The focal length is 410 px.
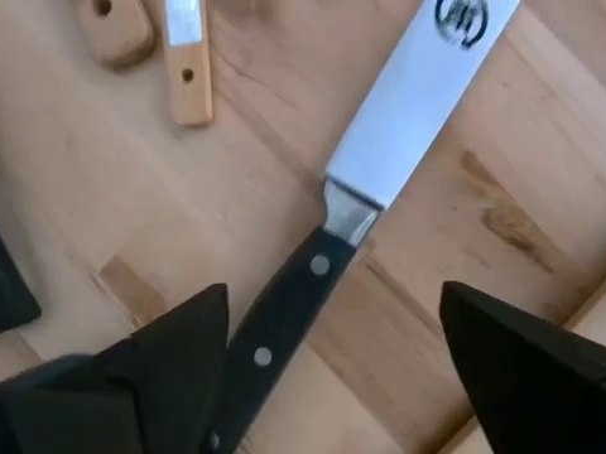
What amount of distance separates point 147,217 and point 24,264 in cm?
5.6

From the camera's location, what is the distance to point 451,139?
13.7 cm

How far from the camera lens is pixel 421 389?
14.3 cm

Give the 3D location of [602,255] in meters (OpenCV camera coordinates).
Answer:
(0.099, 0.009, 0.133)

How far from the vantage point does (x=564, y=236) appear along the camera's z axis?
13.4 cm

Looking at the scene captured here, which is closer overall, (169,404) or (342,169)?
(169,404)

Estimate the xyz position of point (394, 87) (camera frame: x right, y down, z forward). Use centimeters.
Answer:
(3.1, -4.7, 13.6)

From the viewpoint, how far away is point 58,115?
0.506ft

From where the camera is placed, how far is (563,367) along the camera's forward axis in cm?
6.3

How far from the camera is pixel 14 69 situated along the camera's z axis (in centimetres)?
15.5

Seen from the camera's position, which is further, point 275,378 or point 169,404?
point 275,378

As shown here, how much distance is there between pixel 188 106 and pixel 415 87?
0.079 meters

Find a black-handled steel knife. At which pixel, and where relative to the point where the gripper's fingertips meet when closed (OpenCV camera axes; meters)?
(284,314), offset (-0.016, 0.011, 0.025)

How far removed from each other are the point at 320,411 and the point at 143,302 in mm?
78

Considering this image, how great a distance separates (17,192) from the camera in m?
0.159

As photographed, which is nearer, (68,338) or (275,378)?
(275,378)

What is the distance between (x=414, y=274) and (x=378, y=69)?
71mm

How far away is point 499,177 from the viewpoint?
136 millimetres
